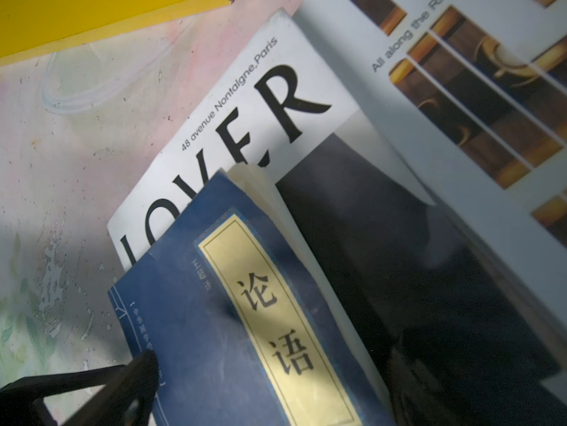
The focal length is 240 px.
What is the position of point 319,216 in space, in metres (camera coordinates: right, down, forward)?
(0.016, 0.002, 0.108)

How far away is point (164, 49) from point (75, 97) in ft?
0.436

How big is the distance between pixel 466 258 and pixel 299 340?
0.217ft

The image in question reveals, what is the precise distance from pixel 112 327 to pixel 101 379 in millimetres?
89

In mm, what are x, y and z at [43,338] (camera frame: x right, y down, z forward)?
(-304, 148, 276)

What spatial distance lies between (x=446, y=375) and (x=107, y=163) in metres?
0.289

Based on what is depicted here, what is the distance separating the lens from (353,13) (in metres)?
0.121

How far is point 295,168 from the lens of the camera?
0.113 metres

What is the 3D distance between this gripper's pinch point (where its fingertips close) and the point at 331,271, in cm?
4.3

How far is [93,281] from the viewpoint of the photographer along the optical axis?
23.7cm

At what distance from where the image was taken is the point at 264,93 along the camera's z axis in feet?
0.389

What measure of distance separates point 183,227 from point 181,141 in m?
0.053

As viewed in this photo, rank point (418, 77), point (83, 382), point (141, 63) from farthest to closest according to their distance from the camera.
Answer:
1. point (141, 63)
2. point (83, 382)
3. point (418, 77)

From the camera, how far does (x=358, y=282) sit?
0.335ft

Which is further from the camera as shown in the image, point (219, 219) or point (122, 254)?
point (122, 254)

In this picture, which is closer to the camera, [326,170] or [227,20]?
[326,170]

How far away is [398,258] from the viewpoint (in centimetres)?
9.7

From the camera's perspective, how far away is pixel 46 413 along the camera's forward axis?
0.444 ft

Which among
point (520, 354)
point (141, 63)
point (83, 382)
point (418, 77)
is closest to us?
point (520, 354)

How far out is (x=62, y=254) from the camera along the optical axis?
25.8 centimetres

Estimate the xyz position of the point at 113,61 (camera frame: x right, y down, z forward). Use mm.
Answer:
(-162, -134, 223)

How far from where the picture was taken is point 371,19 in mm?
118

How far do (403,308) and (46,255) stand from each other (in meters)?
0.379

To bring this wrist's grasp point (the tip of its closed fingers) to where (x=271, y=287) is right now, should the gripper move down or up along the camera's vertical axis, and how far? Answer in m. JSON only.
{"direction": "up", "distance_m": 0.027}

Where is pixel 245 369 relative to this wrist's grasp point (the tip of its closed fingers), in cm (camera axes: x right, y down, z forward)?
(-0.9, 0.7, 0.6)

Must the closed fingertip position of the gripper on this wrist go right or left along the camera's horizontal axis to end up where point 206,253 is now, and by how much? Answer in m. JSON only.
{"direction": "left", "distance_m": 0.028}

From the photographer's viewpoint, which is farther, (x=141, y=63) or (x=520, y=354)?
(x=141, y=63)
